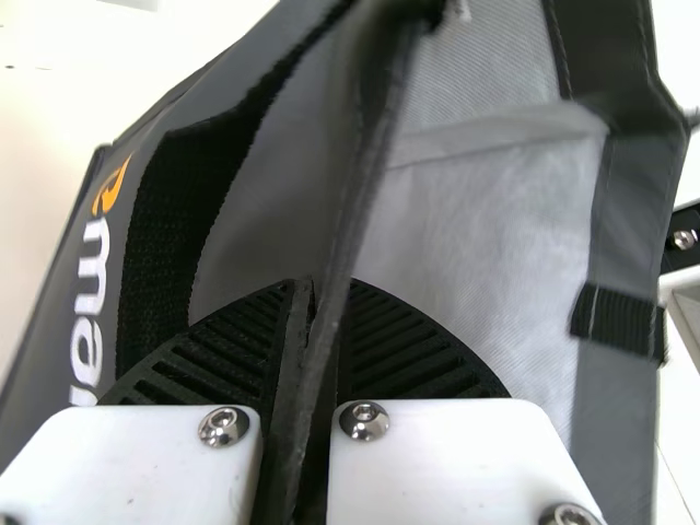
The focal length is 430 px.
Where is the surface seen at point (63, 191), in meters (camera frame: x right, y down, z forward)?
(-0.335, -0.082, 0.496)

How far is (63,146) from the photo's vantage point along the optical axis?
514mm

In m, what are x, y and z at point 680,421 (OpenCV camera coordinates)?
(0.359, 0.174, 0.462)

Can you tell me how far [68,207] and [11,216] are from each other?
0.180 ft

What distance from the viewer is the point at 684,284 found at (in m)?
0.428

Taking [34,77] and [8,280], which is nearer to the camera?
[8,280]

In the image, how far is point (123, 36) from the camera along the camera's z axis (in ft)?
2.041

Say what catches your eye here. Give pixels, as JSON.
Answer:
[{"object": "bag", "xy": [295, 208]}]

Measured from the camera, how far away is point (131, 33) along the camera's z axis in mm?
633

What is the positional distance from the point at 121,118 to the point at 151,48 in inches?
5.84

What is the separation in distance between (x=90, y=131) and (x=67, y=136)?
0.092ft

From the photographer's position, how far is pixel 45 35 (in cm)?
54.8

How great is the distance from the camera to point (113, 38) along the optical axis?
61.1 cm

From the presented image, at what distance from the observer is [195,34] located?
0.623 m

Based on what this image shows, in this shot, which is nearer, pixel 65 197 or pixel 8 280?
pixel 8 280

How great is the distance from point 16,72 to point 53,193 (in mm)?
159

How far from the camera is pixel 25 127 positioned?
495 millimetres
